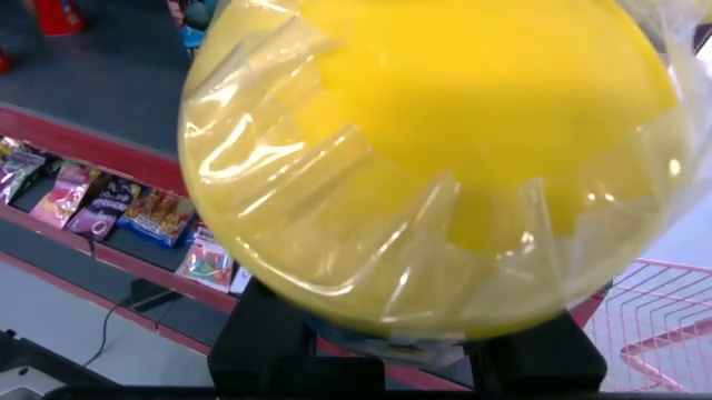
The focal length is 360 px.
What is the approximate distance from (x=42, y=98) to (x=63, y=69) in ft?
0.233

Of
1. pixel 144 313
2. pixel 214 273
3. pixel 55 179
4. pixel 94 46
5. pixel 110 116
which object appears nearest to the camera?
pixel 110 116

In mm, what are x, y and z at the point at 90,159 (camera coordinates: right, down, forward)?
(-313, -48, 446)

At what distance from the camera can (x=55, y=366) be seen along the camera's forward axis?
0.366 meters

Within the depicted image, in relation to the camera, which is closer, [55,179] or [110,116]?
[110,116]

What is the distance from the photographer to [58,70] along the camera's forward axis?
52.3cm

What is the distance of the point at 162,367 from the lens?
1.124 m

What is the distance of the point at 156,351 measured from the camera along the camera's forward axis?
1149mm

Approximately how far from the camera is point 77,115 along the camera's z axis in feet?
1.491

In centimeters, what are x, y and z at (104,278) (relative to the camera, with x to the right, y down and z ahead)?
(-82.0, 26.4, 123.3)

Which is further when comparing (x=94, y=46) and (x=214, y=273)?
(x=214, y=273)

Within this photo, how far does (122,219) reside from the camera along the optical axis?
828 millimetres

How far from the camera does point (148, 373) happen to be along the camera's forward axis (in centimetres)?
111.8

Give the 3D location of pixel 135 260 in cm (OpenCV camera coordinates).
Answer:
(-46.2, 13.2, 79.4)

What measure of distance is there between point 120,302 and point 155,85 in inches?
38.24

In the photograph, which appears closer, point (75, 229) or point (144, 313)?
point (75, 229)

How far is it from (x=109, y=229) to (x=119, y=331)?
55.2 centimetres

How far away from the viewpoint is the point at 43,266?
127.1cm

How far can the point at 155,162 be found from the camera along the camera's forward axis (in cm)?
40.6

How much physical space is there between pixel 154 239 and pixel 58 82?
1.267 ft

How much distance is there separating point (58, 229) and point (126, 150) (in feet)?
2.001

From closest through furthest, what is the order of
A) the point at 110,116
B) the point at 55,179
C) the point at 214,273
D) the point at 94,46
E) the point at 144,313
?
the point at 110,116, the point at 94,46, the point at 214,273, the point at 55,179, the point at 144,313

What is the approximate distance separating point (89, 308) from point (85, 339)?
102 mm
